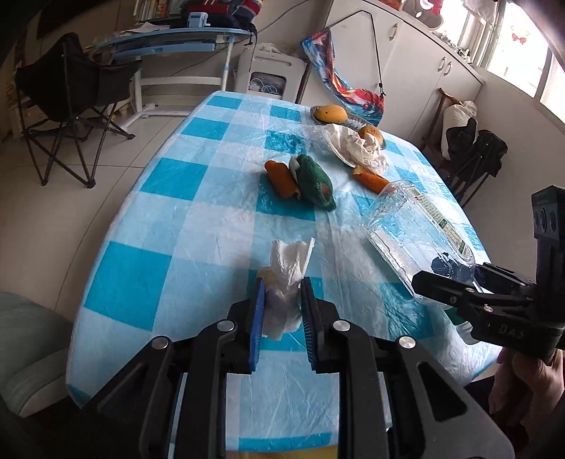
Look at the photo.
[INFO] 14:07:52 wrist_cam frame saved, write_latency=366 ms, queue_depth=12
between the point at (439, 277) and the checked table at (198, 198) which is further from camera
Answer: the checked table at (198, 198)
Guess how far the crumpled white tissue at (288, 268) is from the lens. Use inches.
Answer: 4.9 in
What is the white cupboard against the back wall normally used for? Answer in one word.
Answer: Storage
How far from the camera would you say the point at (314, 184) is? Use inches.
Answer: 7.0 in
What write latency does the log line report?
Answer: The log line reports a write latency of 366 ms.
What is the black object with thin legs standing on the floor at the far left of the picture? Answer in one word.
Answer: Chair
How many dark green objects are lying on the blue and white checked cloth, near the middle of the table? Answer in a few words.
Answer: Just one
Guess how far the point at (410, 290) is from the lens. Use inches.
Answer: 6.5 in
